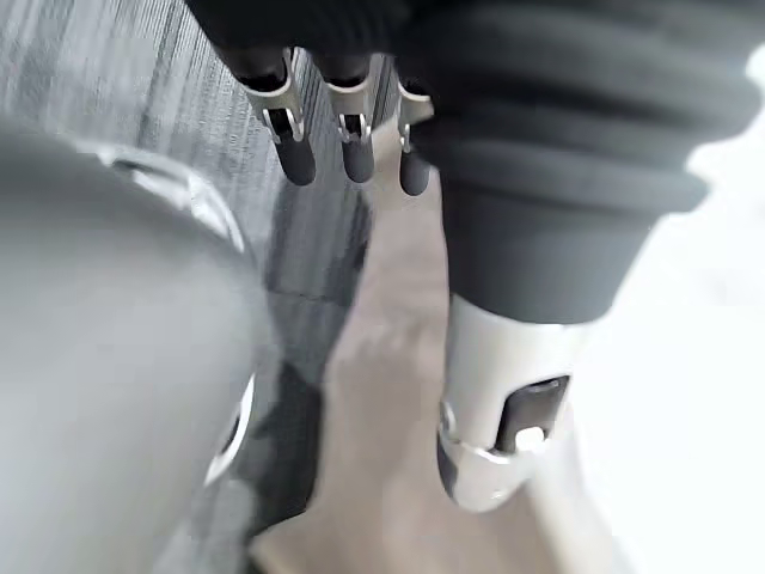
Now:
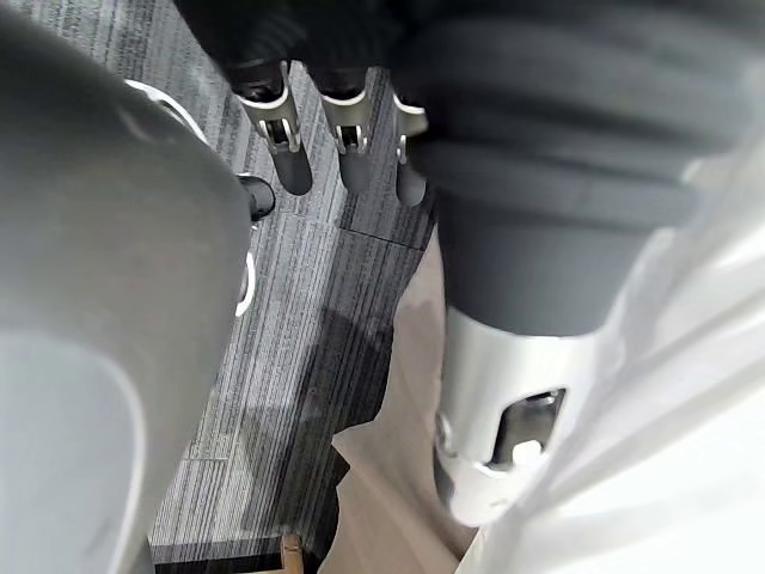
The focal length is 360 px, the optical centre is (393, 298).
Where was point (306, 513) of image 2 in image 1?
out of view
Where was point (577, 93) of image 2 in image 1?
on the gripper
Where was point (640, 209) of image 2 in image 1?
on the gripper
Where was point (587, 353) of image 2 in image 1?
on the gripper
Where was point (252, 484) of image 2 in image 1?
out of view
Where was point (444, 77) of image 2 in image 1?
on the gripper
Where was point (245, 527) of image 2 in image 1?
out of view
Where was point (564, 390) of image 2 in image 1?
on the gripper
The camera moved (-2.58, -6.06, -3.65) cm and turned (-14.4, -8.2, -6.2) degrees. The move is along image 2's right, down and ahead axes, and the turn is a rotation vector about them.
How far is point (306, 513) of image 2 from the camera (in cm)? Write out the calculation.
Same point in image 1: out of view, so can't triangulate
Depth by eye ≈ 77.4 cm
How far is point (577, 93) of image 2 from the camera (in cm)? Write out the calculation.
Same point in image 1: it moves with the camera, so can't triangulate
Depth by eye ≈ 4.5 cm
